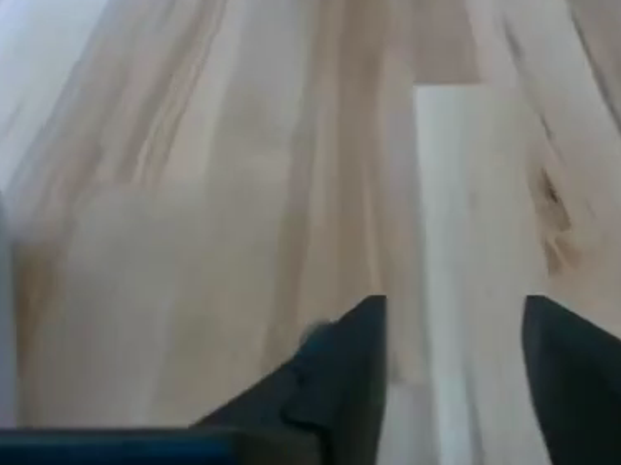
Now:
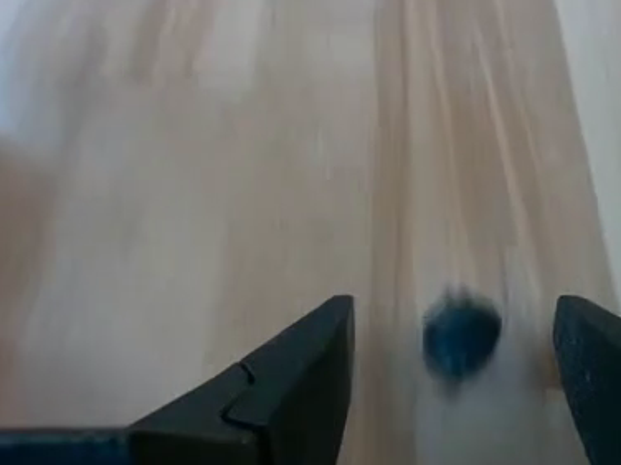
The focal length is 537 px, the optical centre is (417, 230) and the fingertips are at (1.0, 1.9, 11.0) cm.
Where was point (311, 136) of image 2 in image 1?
[241, 225]
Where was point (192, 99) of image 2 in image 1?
[161, 200]
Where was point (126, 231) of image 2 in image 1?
[109, 293]
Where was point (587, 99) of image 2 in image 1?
[429, 201]
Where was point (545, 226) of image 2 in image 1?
[391, 286]
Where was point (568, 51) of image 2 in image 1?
[422, 168]
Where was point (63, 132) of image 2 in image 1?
[67, 224]
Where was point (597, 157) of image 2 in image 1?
[431, 239]
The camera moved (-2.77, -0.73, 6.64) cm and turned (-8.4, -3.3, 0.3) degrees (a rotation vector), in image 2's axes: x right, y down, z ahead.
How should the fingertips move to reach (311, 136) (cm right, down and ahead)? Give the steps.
In image 1: (241, 225)
Lens distortion: small
Without the rotation = (241, 225) rotated by (8.4, 3.3, -0.3) degrees = (273, 147)
Shift in x = 273 - 311 = -38 px
Pixels from centre = 273 - 417 = -144 px
Depth = (focal length * move right - pixels from centre * move ahead) / shift = (537 * (-2.77) - (-144) * 6.64) / (-38) = (-1487.49 - (-956.16)) / (-38) = -531.33 / (-38) = 14.0 cm
Right of the camera = (x - centre x) * depth / focal length = (311 - 417) * 14.0 / 537 = -2.8 cm
Down from the camera = (y - centre y) * depth / focal length = (136 - 230) * 14.0 / 537 = -2.5 cm
Offset = (right, down, depth) - fingertips = (-2.8, -2.5, 14.0) - (1.0, 1.9, 11.0) = (-3.8, -4.4, 3.0) cm
Would closing now pinch that exact spot? no
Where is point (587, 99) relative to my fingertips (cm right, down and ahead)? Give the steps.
In image 1: (429, 201)
Lens distortion: small
Without the rotation = (429, 201) rotated by (8.4, 3.3, -0.3) degrees = (460, 120)
Shift in x = 460 - 587 = -127 px
Pixels from centre = 460 - 417 = 43 px
Depth = (focal length * move right - pixels from centre * move ahead) / shift = (537 * (-2.77) - 43 * 6.64) / (-127) = (-1487.49 - 285.52) / (-127) = -1773.01 / (-127) = 14.0 cm
Right of the camera = (x - centre x) * depth / focal length = (587 - 417) * 14.0 / 537 = 4.4 cm
Down from the camera = (y - centre y) * depth / focal length = (99 - 230) * 14.0 / 537 = -3.4 cm
Offset = (right, down, depth) - fingertips = (4.4, -3.4, 14.0) - (1.0, 1.9, 11.0) = (3.4, -5.3, 3.0) cm
Would closing now pinch that exact spot? no
